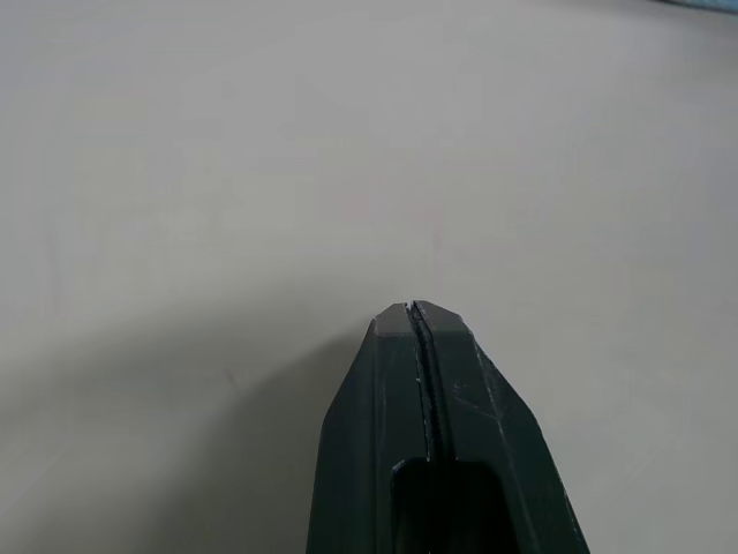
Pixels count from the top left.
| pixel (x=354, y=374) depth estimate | 2.8 in |
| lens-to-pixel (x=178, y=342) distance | 4.2 in |
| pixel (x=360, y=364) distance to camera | 2.9 in |
